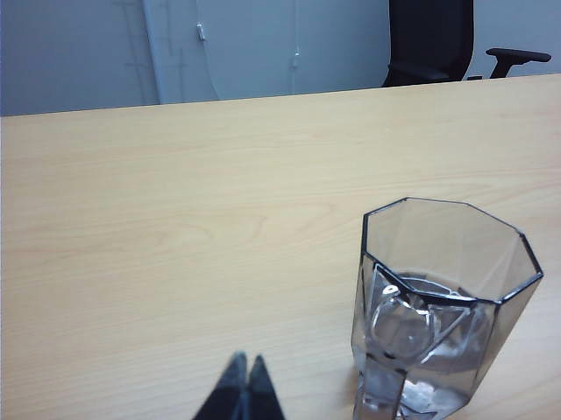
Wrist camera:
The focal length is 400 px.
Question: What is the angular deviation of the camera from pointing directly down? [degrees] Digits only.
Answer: 57

